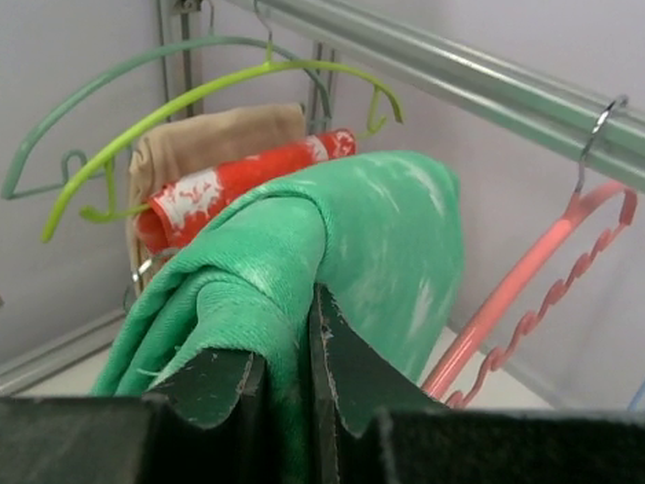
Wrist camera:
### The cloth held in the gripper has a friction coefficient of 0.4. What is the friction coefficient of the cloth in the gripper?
The friction coefficient of the held cloth is 0.4.

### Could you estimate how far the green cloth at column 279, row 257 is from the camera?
Roughly 112 mm.

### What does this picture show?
A gripper is holding a folded cloth near a metal rail with colorful hangers, some of which have fabric draped over them.

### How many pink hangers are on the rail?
Just one

